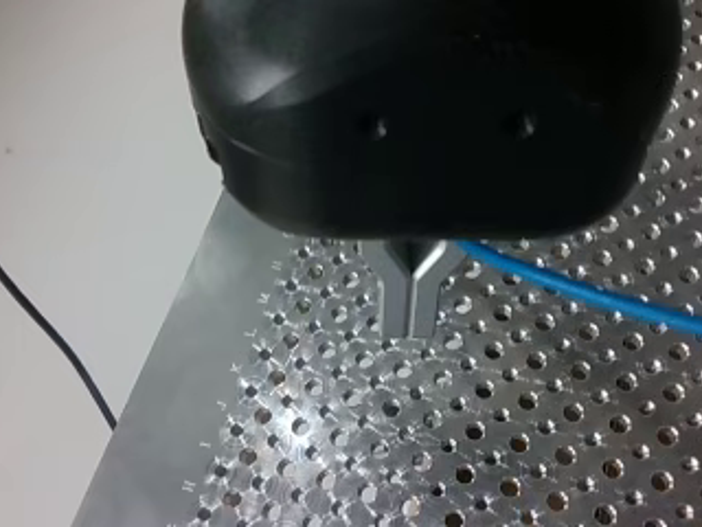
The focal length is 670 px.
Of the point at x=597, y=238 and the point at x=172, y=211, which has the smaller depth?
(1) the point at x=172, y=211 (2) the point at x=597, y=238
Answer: 2
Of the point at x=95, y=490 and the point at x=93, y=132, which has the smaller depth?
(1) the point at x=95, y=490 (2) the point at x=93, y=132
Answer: 1
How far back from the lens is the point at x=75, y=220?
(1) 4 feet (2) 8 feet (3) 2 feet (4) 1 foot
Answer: 1
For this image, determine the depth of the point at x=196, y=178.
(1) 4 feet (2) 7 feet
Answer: 1
